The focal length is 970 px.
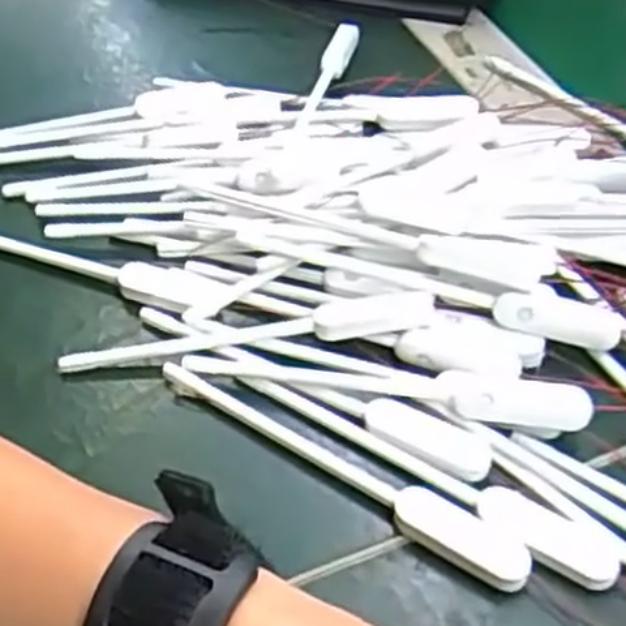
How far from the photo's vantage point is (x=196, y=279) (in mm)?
403

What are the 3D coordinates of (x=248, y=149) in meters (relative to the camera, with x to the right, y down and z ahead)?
(-0.029, -0.075, 0.433)

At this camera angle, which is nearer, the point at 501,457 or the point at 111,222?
the point at 501,457

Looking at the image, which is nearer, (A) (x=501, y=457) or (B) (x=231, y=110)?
(A) (x=501, y=457)

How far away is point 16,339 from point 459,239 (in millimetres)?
182

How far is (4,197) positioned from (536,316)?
0.242 m

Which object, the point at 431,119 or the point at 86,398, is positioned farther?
the point at 431,119

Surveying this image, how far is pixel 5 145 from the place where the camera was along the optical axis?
1.496 feet

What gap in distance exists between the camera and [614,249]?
1.297 ft

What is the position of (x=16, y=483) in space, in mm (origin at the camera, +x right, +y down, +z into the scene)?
(-84, 47, 273)

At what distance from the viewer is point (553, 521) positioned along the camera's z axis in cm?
33.4

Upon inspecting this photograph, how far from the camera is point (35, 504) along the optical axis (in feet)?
0.868

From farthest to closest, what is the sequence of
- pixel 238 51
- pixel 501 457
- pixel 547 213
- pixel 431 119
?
pixel 238 51 > pixel 431 119 > pixel 547 213 > pixel 501 457

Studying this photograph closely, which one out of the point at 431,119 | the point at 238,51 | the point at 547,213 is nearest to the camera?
the point at 547,213

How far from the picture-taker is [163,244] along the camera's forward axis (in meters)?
0.414

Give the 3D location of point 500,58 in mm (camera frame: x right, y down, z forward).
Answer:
(94, -129, 487)

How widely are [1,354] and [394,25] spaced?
27.7 cm

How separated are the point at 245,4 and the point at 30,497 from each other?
355 mm

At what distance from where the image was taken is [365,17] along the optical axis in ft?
1.718

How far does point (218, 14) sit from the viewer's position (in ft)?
1.749

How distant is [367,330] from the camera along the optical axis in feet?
1.229

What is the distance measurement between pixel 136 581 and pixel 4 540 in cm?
4.6

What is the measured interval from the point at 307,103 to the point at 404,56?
82 millimetres
